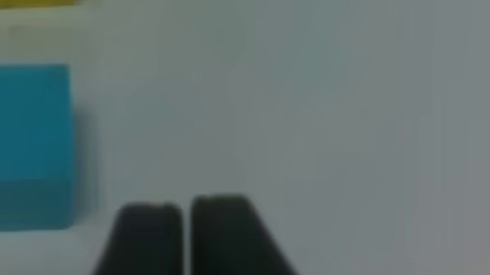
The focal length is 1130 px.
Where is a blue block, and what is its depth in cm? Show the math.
Location: (10, 123)
Edges: (9, 66), (9, 230)
Span in the image = 230 − 66 = 164 px
Actual span ≈ 5.2 cm
Depth = focal length × actual span / span in the image = 1130 × 5.2 / 164 = 35.8 cm
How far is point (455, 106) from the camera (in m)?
0.402
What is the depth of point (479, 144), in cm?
39.2
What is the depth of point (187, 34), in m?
0.413
